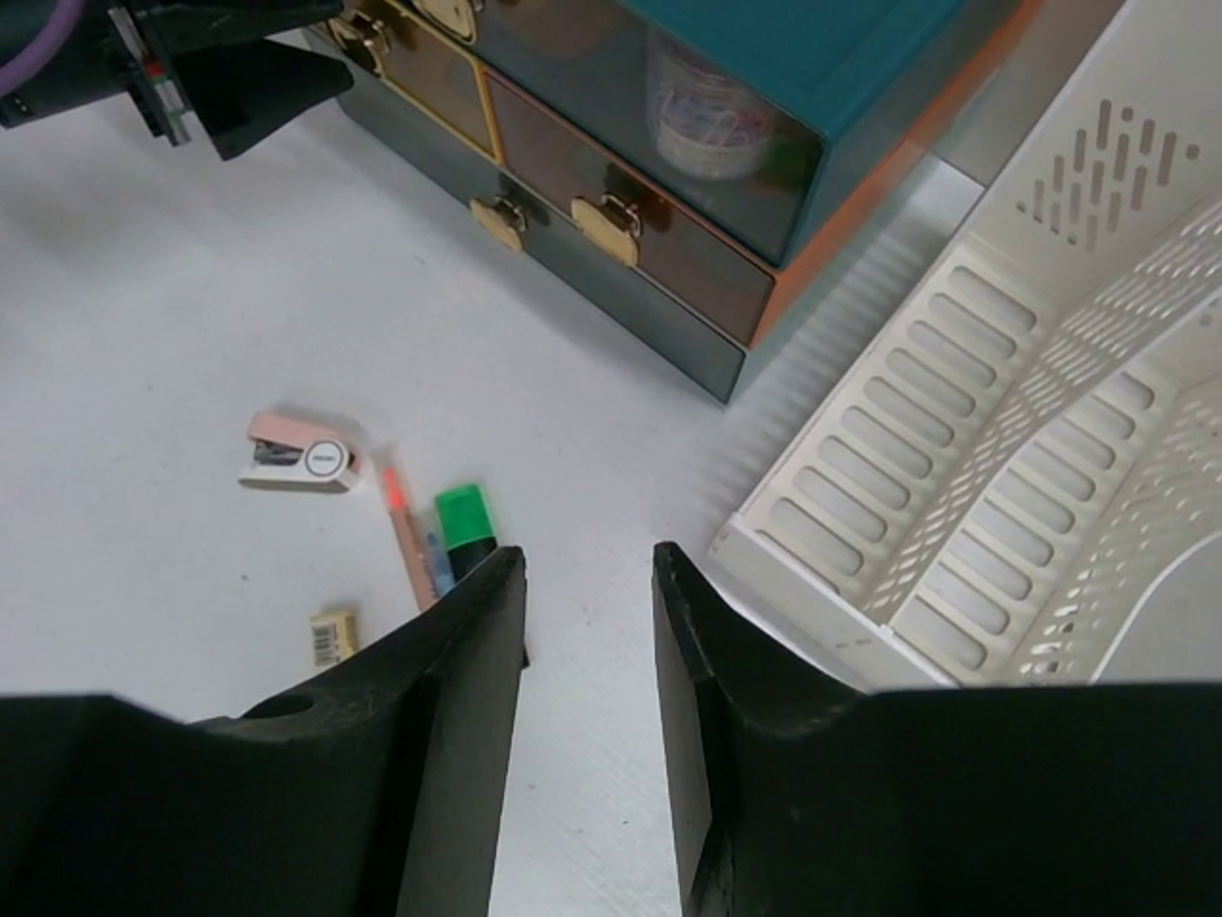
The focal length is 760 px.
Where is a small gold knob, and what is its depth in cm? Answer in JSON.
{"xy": [608, 224], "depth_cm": 33.3}
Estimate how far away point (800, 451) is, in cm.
43.2
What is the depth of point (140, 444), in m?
0.44
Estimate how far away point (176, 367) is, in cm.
45.7
